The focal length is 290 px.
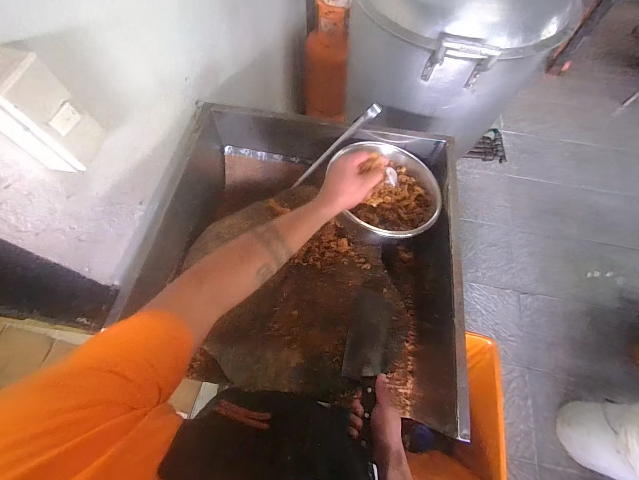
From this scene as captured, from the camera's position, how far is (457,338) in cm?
50.7

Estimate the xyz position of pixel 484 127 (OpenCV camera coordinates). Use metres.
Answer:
(0.554, -0.378, 0.957)

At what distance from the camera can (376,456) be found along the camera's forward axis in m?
0.482

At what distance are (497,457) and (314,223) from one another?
0.939 metres

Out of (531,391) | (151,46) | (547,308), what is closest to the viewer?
(151,46)

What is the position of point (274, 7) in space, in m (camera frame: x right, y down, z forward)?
(-0.188, -0.965, 1.190)

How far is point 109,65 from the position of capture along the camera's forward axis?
17.94 inches

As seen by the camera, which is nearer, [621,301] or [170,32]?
[170,32]

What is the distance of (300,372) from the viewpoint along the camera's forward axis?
593mm

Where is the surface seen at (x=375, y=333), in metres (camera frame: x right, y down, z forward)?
(0.121, 0.200, 0.615)

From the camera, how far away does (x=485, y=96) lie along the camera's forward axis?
0.760 metres

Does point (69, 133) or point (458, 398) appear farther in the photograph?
point (458, 398)

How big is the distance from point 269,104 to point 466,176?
4.961ft

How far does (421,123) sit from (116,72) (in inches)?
28.31

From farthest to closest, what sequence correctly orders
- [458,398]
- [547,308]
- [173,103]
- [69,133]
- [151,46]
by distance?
[547,308] → [173,103] → [151,46] → [458,398] → [69,133]

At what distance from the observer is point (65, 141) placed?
1.176ft

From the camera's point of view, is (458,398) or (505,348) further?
(505,348)

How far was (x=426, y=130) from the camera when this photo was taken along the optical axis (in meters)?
0.838

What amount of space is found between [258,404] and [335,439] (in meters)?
0.157

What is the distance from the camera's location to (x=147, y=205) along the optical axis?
0.605 meters

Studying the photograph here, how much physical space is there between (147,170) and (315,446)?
2.045 ft

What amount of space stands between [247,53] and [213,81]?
288 millimetres

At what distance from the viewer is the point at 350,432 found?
0.516 m
